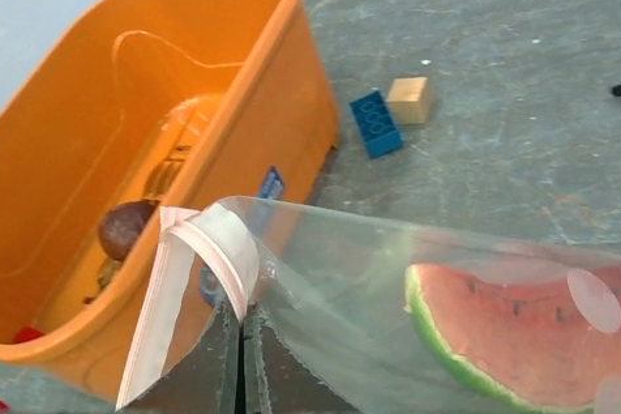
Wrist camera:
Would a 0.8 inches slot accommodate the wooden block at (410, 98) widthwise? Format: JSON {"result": false}
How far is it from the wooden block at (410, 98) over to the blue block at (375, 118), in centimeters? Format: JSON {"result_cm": 3.5}
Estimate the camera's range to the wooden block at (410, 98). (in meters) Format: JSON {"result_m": 0.489}
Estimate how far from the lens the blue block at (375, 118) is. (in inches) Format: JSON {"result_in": 20.1}
